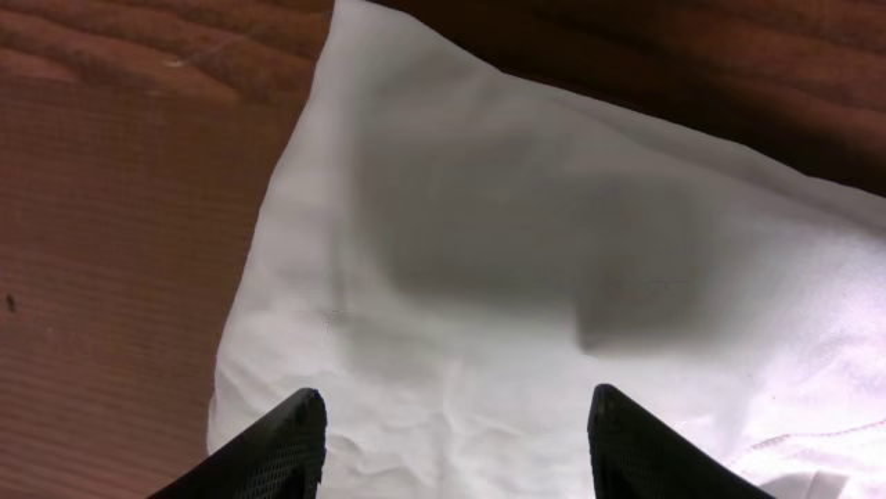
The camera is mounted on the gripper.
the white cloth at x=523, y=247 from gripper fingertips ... 0.059m.
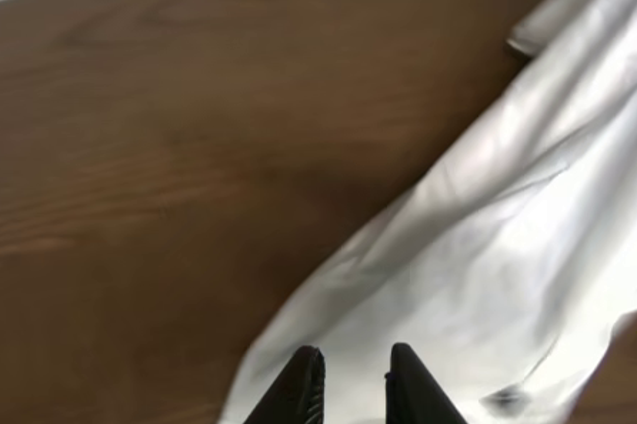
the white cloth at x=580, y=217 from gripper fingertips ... 0.323m.
